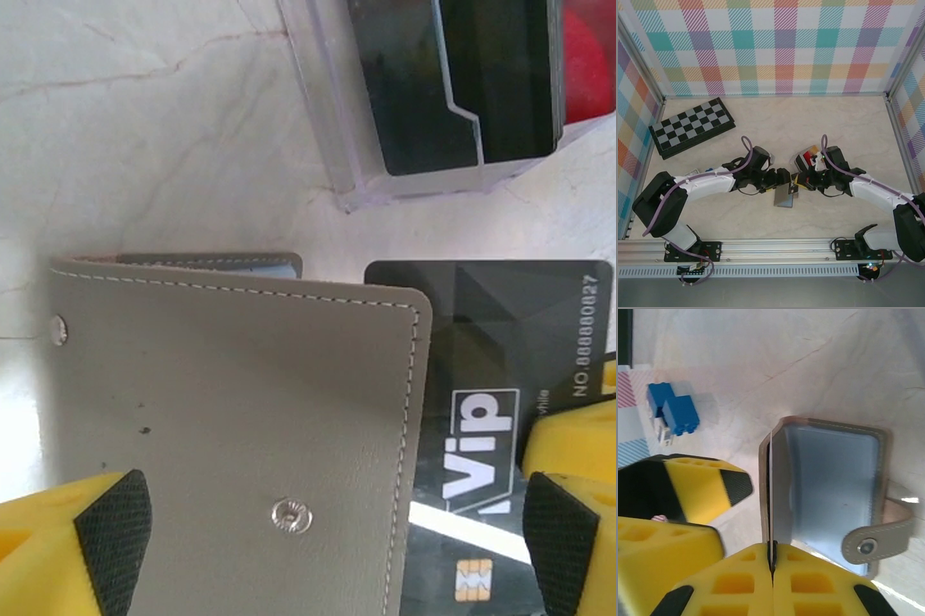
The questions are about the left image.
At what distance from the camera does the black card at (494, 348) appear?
10.5 cm
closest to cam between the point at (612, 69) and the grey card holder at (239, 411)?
The grey card holder at (239, 411)
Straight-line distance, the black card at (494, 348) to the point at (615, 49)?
11.5 cm
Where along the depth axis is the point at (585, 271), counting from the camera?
10.2 cm
